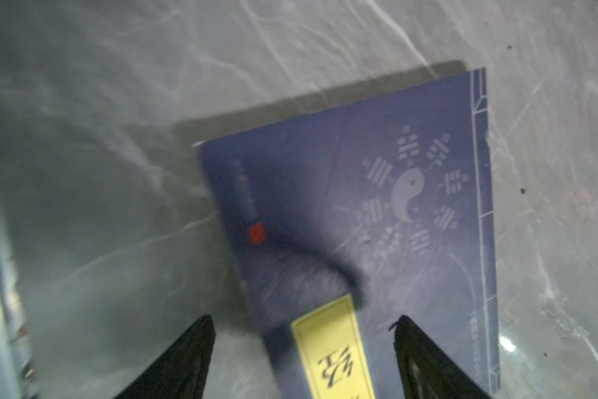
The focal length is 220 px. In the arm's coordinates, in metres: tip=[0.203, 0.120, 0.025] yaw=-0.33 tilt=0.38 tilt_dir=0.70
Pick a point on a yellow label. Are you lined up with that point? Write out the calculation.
Yellow label: at (326, 333)
Where the gripper would land: (307, 322)
Error right in the picture ≈ 0.009 m
Error up in the picture ≈ -0.008 m
Picture right, in the arm's axes = (cos(yaw), sin(yaw)) = (cos(-0.33), sin(-0.33)) = (0.946, -0.324)
Picture up, in the arm's axes = (-sin(yaw), cos(yaw)) = (0.324, 0.946)
Move = error right × picture right + error up × picture up = 0.009 × (0.946, -0.324) + (-0.008) × (0.324, 0.946) = (0.006, -0.010) m
Goal = tip + move = (0.203, 0.120) + (0.006, -0.010) = (0.209, 0.110) m
Length of the move = √(0.006² + (-0.010)²) = 0.012 m
Lined up (within 0.02 m)? 0.012 < 0.02, so yes
